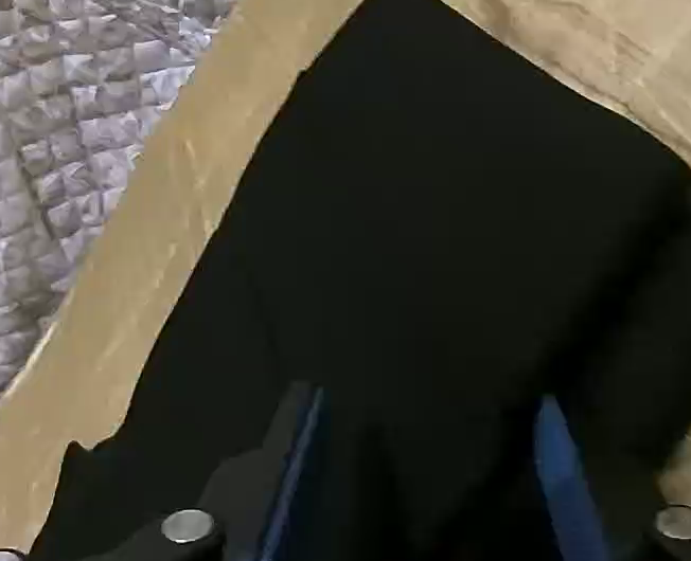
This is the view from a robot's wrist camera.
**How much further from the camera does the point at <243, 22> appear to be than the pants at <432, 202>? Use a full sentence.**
Seen from the camera, the point at <243, 22> lies further off than the pants at <432, 202> by about 26.8 cm.

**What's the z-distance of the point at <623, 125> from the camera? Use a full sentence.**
By my estimate, the point at <623, 125> is 11.7 cm from the camera.

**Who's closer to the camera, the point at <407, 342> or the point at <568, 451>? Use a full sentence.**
Between the point at <407, 342> and the point at <568, 451>, the one closer to the camera is the point at <568, 451>.

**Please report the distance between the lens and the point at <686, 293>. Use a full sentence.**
Looking through the camera, the point at <686, 293> is about 10.3 cm away.

